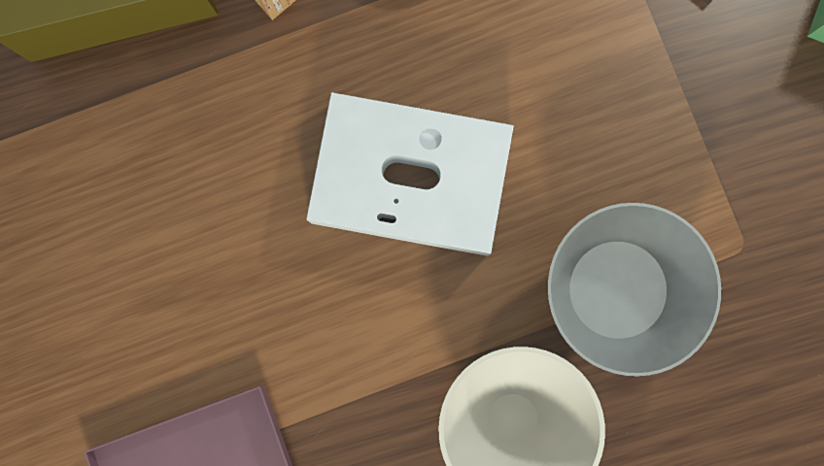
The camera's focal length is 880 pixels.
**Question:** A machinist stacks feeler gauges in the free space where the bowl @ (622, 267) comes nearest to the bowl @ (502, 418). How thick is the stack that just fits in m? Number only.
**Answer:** 0.010

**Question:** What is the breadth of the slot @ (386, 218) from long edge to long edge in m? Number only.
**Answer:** 0.007

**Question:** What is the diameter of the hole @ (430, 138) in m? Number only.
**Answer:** 0.018

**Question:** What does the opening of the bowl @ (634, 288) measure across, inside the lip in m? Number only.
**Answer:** 0.129

